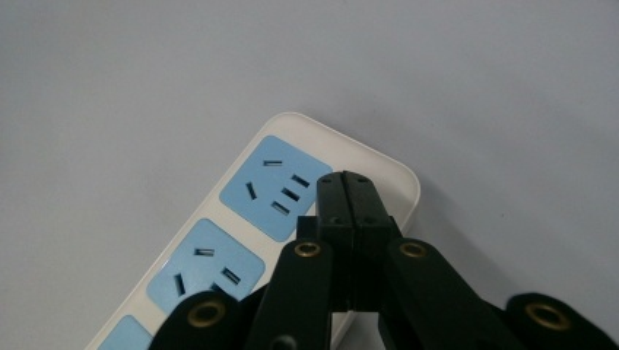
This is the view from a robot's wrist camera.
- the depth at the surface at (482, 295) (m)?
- Looks like 0.118 m.
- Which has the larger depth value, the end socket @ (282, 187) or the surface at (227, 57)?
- That would be the surface at (227, 57).
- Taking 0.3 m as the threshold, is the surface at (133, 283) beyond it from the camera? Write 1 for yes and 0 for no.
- 0
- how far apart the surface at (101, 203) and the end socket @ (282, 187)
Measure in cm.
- That's roughly 11.7 cm.
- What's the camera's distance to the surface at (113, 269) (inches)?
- Its depth is about 6.1 in.
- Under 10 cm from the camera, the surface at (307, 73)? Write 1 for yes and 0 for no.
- 0
